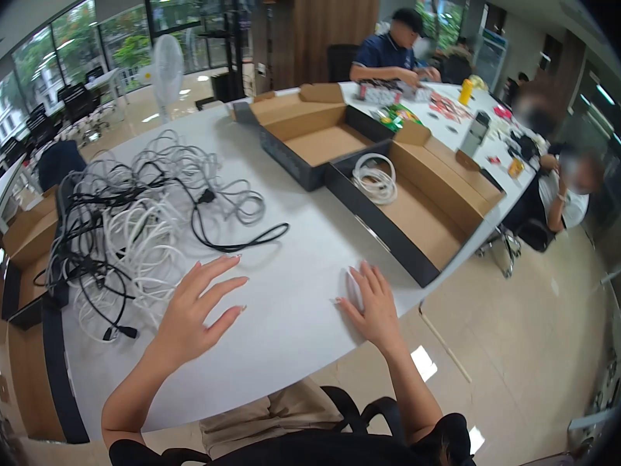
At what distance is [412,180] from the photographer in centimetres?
63.0

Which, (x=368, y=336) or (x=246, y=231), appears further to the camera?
(x=246, y=231)

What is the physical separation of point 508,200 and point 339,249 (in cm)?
69.8

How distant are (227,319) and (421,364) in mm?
3993

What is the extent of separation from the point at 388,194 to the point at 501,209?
439mm

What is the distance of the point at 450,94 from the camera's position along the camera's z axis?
3.928 ft

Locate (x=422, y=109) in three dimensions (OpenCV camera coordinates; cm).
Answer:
(56.9, -61.1, 98.1)

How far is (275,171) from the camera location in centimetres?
59.6

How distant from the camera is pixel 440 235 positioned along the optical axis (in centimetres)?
50.0

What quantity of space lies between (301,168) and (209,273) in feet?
1.158

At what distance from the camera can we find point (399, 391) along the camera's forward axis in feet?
1.060

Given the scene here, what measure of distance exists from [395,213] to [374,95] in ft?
2.171

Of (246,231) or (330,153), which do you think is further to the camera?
(330,153)

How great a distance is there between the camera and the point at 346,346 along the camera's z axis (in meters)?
0.369

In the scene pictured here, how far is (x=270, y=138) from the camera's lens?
59.2 centimetres

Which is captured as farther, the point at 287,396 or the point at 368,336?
the point at 287,396

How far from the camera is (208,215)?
1.663 ft

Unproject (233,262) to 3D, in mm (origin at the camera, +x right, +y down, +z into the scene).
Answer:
(-91, 35, 271)

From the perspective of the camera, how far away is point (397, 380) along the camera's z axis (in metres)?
0.326

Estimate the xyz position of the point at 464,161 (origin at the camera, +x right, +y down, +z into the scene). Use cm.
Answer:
(53.5, -24.5, 67.0)

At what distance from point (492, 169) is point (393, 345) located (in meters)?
0.859
